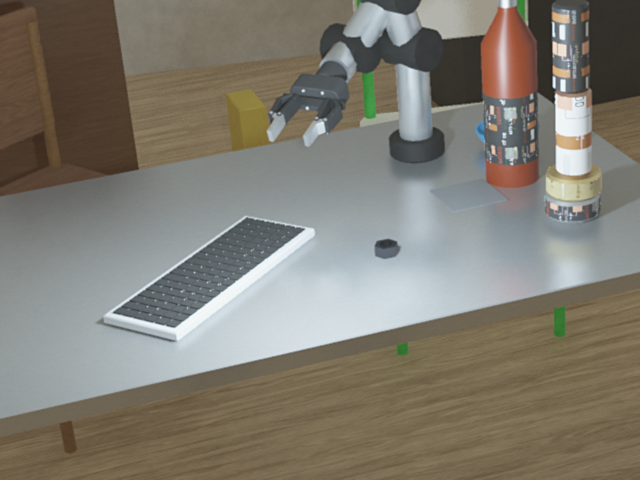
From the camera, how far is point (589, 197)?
2.222 meters

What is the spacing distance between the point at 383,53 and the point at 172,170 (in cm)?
42.7

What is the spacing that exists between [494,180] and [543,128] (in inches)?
10.25

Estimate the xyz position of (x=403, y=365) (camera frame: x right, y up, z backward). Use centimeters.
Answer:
(19.6, -29.5, -342.3)

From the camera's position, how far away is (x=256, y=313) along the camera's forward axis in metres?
2.061

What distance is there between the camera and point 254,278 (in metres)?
2.145

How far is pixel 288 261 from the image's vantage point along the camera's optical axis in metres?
2.202

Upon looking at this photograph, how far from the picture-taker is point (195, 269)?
216.5 centimetres

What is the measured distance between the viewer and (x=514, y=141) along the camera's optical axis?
234.0 centimetres

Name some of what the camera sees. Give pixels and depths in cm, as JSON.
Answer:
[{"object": "can", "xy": [573, 185], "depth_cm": 221.0}]

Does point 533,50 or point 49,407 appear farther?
point 533,50

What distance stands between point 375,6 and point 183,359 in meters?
0.737

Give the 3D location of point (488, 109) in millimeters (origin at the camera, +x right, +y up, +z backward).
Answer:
(270, 209, -2339)

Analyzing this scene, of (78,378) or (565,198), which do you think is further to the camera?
(565,198)

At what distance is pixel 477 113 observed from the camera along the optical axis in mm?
2690

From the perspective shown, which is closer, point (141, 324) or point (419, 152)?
point (141, 324)

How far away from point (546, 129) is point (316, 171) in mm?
425

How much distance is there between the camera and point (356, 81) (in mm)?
5236
